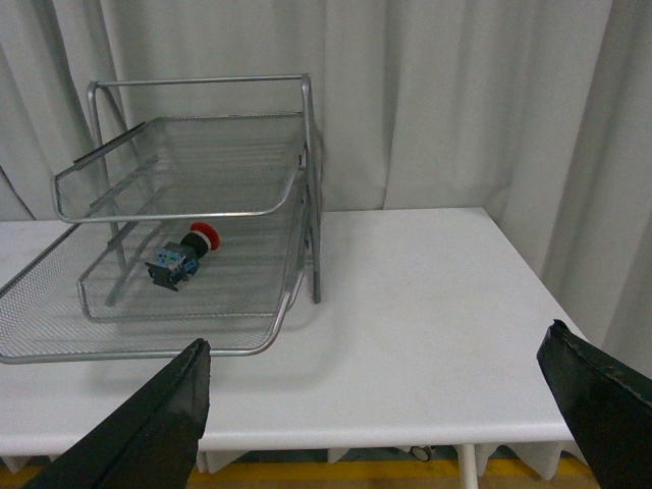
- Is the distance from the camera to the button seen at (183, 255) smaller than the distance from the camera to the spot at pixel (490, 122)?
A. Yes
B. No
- A. Yes
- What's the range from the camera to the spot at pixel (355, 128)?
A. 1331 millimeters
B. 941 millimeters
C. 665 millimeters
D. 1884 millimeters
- C. 665 millimeters
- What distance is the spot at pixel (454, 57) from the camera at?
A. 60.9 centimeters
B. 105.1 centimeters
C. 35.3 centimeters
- A. 60.9 centimeters
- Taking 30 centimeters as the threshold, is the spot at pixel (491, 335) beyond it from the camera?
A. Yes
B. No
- A. Yes
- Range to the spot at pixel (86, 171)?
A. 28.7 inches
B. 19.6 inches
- B. 19.6 inches
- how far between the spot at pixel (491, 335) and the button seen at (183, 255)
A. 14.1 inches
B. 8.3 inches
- A. 14.1 inches
